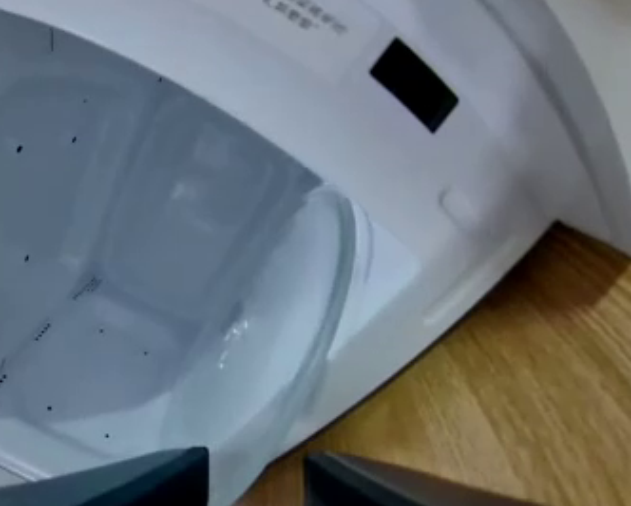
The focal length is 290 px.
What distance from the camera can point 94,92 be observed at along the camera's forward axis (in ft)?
0.538

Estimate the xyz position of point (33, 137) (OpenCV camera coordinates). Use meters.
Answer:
(-0.176, -0.086, 0.131)

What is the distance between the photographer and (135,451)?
191 mm

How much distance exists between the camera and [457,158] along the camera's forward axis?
0.076 metres

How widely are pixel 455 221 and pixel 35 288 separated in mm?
325

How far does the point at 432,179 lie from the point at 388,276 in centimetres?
3.1

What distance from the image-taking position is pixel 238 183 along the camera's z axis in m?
0.311

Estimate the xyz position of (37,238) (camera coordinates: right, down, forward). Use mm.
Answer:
(-237, -24, 181)

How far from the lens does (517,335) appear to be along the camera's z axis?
9.7 cm

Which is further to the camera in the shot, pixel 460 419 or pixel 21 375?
pixel 21 375

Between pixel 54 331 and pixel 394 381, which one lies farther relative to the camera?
pixel 54 331

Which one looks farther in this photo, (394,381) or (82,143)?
(82,143)

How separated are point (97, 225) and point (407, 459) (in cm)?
36.0

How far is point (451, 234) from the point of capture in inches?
3.35

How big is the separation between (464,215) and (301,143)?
0.165 feet

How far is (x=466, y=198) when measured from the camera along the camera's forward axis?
0.081 metres

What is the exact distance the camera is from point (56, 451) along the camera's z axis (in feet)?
0.451
